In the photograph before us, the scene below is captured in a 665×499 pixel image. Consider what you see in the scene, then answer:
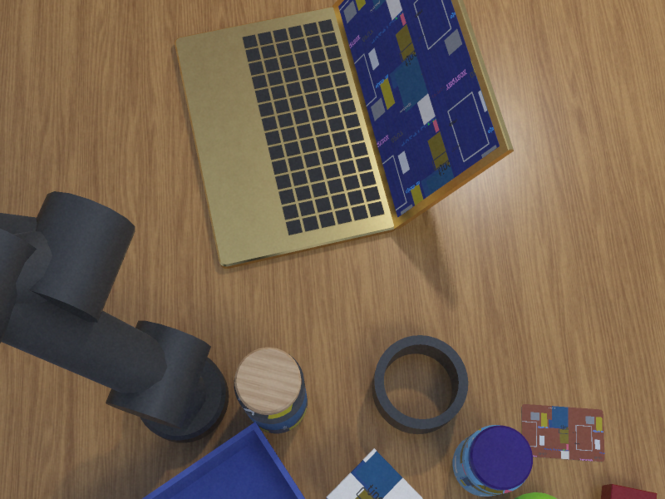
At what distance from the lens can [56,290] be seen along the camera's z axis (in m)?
0.585

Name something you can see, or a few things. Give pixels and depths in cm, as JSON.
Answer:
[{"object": "jar", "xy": [493, 461], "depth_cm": 76.0}]

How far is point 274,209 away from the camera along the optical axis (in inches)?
36.91

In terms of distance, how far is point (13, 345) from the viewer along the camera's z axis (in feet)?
2.009

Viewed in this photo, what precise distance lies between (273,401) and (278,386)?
0.046ft

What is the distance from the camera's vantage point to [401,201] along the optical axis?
3.022 ft

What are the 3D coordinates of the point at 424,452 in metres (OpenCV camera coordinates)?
(0.096, 0.211, 0.865)

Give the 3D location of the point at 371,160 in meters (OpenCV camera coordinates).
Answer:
(0.046, -0.103, 0.958)

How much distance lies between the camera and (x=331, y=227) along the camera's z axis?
0.931 metres

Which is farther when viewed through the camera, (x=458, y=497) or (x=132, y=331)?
(x=458, y=497)

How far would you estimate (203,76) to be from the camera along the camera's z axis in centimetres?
99.2

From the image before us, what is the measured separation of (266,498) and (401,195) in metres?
0.354

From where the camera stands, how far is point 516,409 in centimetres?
87.9

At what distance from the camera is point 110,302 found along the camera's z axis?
91.5cm

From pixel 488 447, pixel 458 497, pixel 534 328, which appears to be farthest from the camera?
pixel 534 328

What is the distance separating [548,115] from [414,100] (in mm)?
191

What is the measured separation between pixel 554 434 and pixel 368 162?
362 mm

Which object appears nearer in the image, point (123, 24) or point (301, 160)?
point (301, 160)
